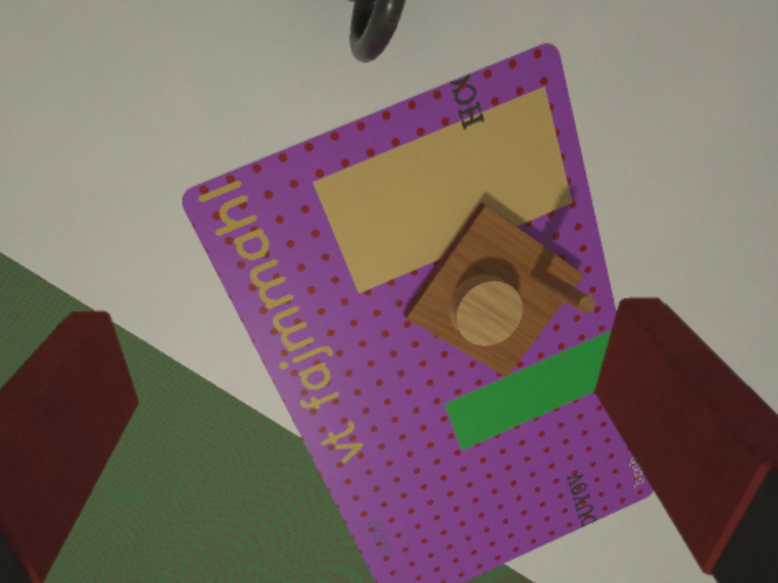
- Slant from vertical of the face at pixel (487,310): 90 deg
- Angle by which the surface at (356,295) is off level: 0 deg
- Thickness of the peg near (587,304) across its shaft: 1cm
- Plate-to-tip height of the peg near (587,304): 5cm
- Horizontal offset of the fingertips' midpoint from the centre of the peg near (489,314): 12cm
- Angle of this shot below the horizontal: 66 deg
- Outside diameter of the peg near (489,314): 4cm
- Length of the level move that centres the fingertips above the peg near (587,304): 14cm
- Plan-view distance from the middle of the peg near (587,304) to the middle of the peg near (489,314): 4cm
